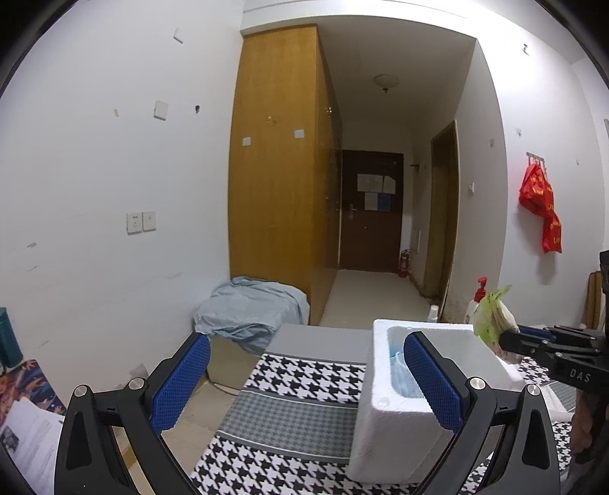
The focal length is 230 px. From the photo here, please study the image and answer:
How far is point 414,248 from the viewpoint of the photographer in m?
3.383

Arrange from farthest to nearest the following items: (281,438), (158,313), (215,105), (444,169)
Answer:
(444,169) → (215,105) → (158,313) → (281,438)

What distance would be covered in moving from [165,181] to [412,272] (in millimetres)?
3477

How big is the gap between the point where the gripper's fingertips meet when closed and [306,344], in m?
0.443

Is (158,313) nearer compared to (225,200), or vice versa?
(158,313)

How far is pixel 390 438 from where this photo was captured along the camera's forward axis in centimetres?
16.0

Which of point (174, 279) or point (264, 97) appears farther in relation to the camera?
point (264, 97)

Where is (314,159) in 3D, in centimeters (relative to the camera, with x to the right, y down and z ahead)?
(5.5, -66.6, 138.2)

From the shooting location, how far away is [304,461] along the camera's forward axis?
0.772ft

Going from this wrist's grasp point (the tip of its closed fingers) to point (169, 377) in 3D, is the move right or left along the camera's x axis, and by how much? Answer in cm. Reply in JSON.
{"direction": "left", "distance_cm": 5.2}

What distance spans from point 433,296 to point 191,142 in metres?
3.025

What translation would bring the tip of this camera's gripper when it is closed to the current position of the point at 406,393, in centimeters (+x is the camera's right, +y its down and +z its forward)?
(13.7, 14.0, 13.2)

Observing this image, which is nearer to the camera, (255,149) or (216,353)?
(216,353)

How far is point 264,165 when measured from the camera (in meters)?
1.417

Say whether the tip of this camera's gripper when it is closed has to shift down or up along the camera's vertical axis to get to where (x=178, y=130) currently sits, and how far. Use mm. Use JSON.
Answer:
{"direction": "up", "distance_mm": 718}

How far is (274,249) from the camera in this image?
5.042 feet

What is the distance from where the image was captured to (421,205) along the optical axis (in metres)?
3.070

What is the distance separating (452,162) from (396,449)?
2566mm

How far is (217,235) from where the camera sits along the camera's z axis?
1.444 m

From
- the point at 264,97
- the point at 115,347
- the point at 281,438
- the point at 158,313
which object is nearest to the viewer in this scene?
the point at 281,438

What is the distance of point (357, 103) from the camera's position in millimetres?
2688

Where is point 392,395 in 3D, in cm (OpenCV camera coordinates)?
(7.6, 11.4, 17.2)

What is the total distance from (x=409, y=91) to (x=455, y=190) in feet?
4.453

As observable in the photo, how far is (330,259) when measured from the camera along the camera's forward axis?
2736 millimetres

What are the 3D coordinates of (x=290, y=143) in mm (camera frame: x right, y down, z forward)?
(-97, -772, 1347)

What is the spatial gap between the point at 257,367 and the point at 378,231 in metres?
3.706

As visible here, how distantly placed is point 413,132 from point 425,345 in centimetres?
421.9
